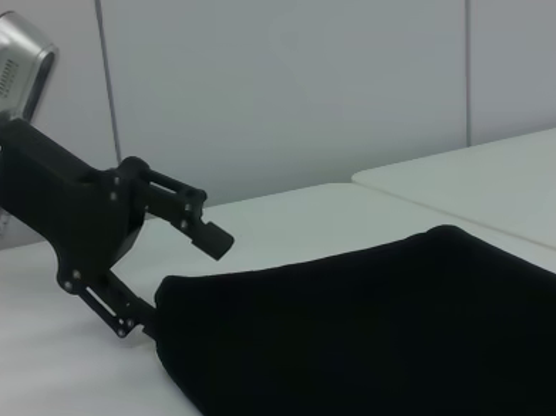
How far is the spot at 165,168 from me, looking through this camera? Give it in inches.
34.1 inches
How far is the spot at 367,13 from me, looking through this camera? Give it in inches.
35.9 inches
How far is the spot at 474,334 from me, looking through this camera? Give it in inches.
19.7 inches
How far is the spot at 428,102 from me, looking through this camera? Give it in inches.
38.1 inches
How far is the spot at 545,340 from me, looking through this camera? Give it in inches.
19.2 inches
